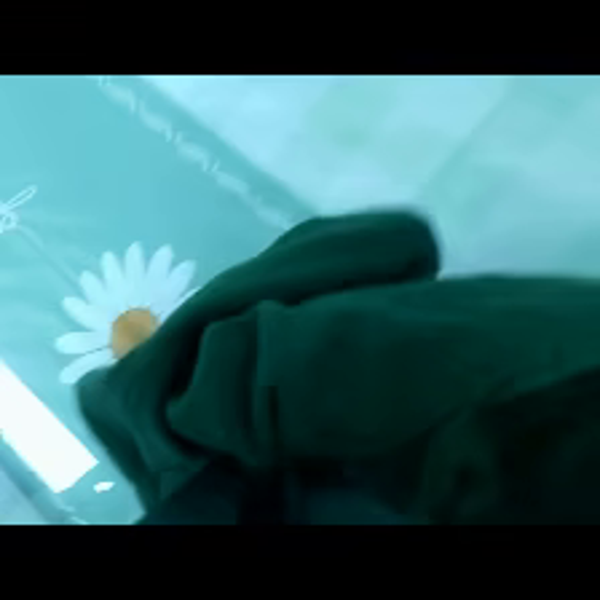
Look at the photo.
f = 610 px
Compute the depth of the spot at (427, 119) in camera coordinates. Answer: 347 millimeters
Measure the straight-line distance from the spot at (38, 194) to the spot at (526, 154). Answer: 317 millimeters
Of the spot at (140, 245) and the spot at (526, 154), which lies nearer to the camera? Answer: the spot at (526, 154)
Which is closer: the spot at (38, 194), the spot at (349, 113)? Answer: the spot at (349, 113)
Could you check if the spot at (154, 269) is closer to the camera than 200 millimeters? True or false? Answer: false
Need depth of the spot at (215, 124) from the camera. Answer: 388 millimeters
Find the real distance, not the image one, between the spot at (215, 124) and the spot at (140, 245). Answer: 90 millimeters
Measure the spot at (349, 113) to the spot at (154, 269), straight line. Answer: 153 millimeters
